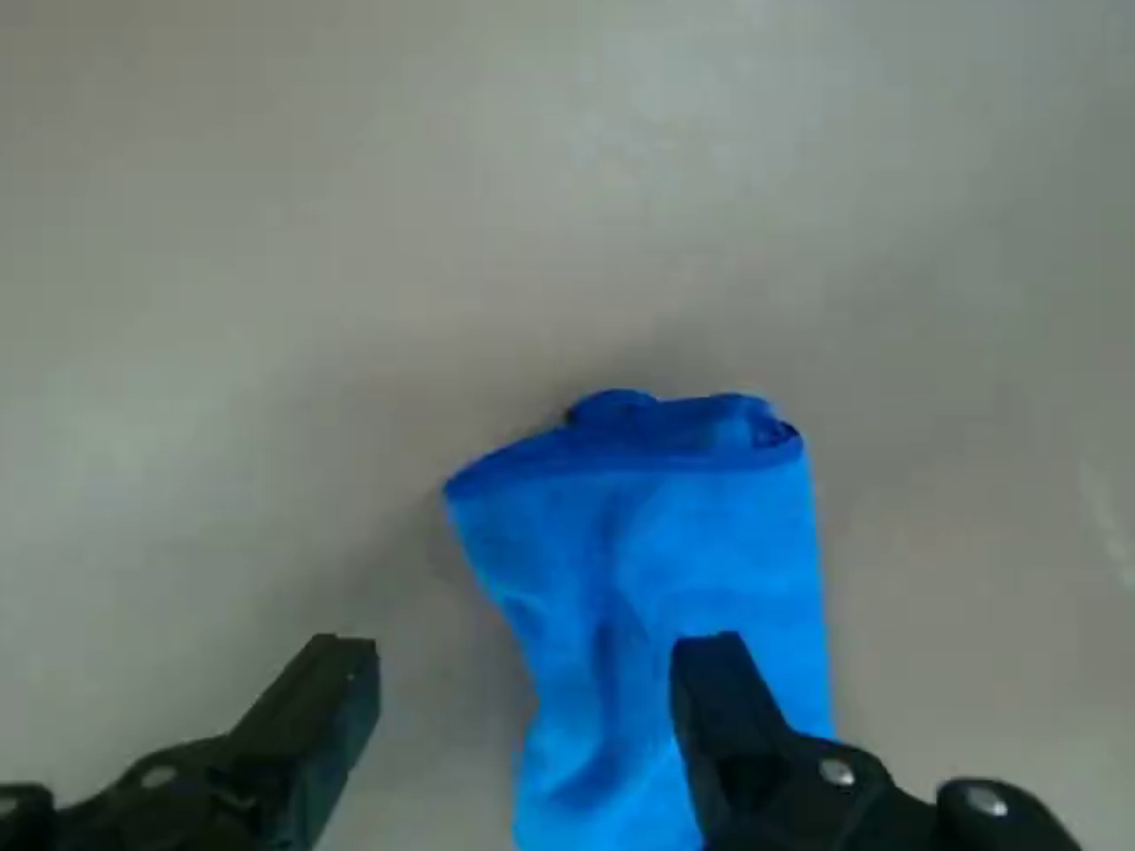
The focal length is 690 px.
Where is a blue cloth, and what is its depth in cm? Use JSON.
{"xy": [644, 523], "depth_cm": 18.3}
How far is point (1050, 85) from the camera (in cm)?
20.1
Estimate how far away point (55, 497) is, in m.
0.215
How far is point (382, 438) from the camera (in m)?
0.215
